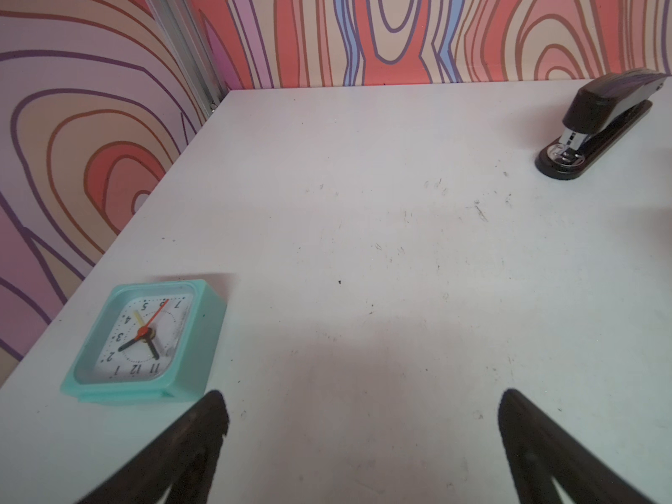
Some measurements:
**farther from camera: pixel [287, 250] or pixel [253, 347]?**
pixel [287, 250]

**Estimate depth: pixel [179, 471]. Measure in millimeters.**
about 78 mm

**Pixel [289, 274] is how far from the camera? Measure in millimeters.**
about 212 mm

**What distance is pixel [170, 200] from the camera at? Measure in millimeters.**
about 283 mm

